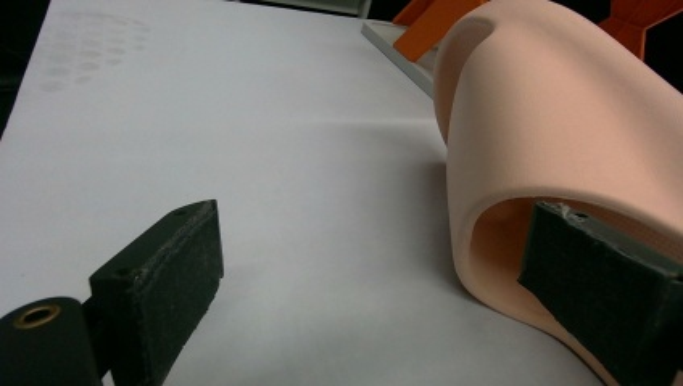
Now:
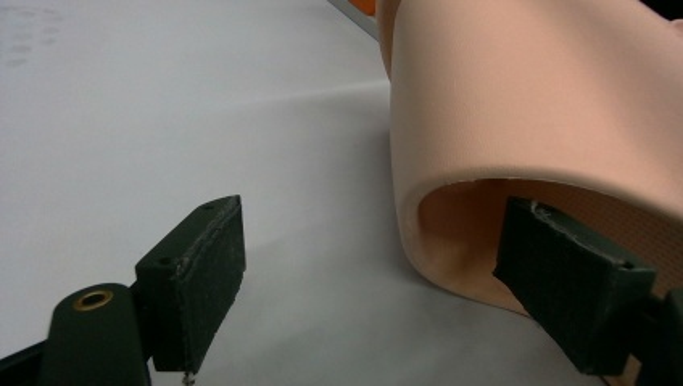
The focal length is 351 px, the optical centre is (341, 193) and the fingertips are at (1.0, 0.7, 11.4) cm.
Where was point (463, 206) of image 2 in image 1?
[513, 227]
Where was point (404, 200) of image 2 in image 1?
[467, 210]
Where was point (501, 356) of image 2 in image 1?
[526, 368]
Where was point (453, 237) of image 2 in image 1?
[499, 258]
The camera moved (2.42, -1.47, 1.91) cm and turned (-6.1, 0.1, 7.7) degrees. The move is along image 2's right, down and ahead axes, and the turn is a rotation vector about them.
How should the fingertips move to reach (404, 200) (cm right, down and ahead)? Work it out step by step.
Same point in image 1: (467, 210)
Lens distortion: small
With the camera's turn undone = (467, 210) rotated by (6.1, -0.1, -7.7) degrees = (465, 156)
Shift in x = 465 - 404 = 61 px
Pixels from centre = 465 - 341 = 124 px
Depth = (focal length * move right - pixels from centre * move ahead) / shift = (351 * 2.42 - 124 * 1.91) / 61 = (849.42 - 236.84) / 61 = 612.58 / 61 = 10.0 cm
Right of the camera = (x - centre x) * depth / focal length = (404 - 341) * 10.0 / 351 = 1.8 cm
Down from the camera = (y - centre y) * depth / focal length = (200 - 193) * 10.0 / 351 = 0.2 cm
Offset = (right, down, depth) - fingertips = (1.8, 0.2, 10.0) - (1.0, 0.7, 11.4) = (0.8, -0.5, -1.4) cm
Between the fingers? yes
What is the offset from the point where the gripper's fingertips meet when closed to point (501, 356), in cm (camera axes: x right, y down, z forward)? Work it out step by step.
Same point in image 1: (526, 368)
Lens distortion: small
With the camera's turn undone = (526, 368) rotated by (6.1, -0.1, -7.7) degrees = (536, 299)
Shift in y = 299 - 356 = -57 px
Pixels from centre = 299 - 193 = 106 px
Depth = (focal length * move down - pixels from centre * move ahead) / shift = (351 * (-1.47) - 106 * 1.91) / (-57) = (-515.97 - 202.46) / (-57) = -718.43 / (-57) = 12.6 cm
Right of the camera = (x - centre x) * depth / focal length = (501 - 341) * 12.6 / 351 = 5.7 cm
Down from the camera = (y - centre y) * depth / focal length = (356 - 193) * 12.6 / 351 = 5.9 cm
Offset = (right, down, depth) - fingertips = (5.7, 5.9, 12.6) - (1.0, 0.7, 11.4) = (4.7, 5.2, 1.2) cm
Between the fingers? no
